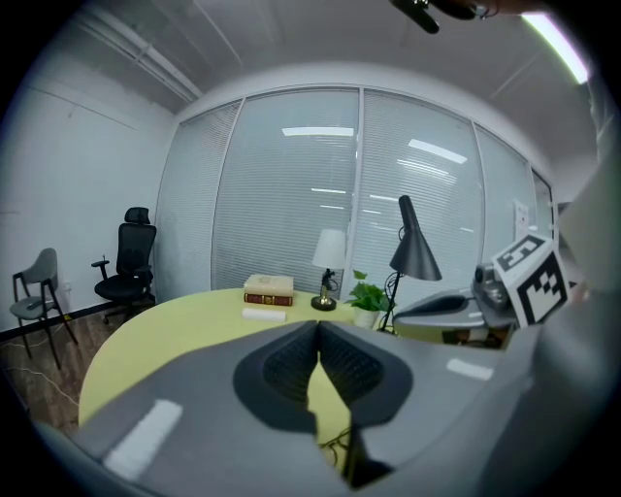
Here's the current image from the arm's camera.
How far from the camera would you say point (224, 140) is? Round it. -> The distance from the camera to point (224, 140) is 41 in.
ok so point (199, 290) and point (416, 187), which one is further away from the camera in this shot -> Out of point (199, 290) and point (416, 187), the one further from the camera is point (199, 290).
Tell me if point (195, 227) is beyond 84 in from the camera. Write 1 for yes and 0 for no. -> 0
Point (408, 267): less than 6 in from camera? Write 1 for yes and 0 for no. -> 0
